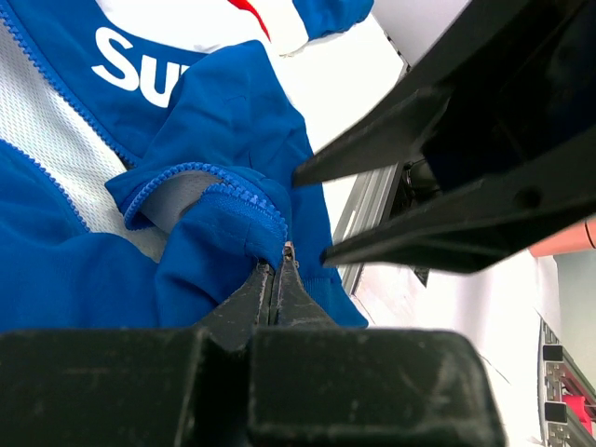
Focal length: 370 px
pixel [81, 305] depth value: 6 inches.
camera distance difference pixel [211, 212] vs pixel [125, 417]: 4 inches.
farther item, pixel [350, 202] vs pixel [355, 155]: Pixel [350, 202].
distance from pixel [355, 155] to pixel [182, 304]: 4 inches.
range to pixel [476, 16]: 5 inches.
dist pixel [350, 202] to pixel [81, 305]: 12 inches.
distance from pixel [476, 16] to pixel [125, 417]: 6 inches.
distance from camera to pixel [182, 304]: 6 inches.
